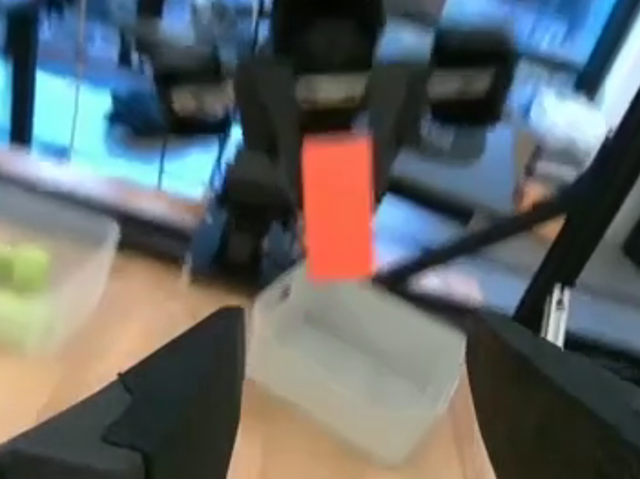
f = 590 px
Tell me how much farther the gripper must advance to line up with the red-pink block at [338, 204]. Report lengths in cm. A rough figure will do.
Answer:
16
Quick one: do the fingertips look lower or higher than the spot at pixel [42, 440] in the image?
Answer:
higher
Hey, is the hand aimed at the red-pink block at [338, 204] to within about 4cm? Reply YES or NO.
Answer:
YES
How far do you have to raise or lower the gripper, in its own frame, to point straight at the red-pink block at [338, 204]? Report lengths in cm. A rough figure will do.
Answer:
down by 2
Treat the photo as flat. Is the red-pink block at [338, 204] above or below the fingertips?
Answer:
above
